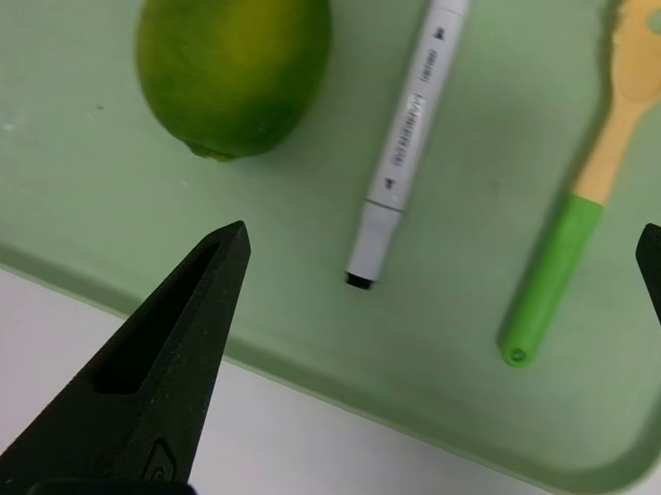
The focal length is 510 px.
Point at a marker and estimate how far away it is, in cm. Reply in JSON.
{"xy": [409, 127], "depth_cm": 20.5}
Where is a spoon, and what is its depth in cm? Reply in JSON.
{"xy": [620, 118], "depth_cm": 19.9}
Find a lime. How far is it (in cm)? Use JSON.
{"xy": [232, 60], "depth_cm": 16.5}
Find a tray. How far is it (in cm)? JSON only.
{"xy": [8, 172], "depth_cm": 24.3}
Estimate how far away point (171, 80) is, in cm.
16.7
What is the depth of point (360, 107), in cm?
22.1
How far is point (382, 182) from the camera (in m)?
0.209
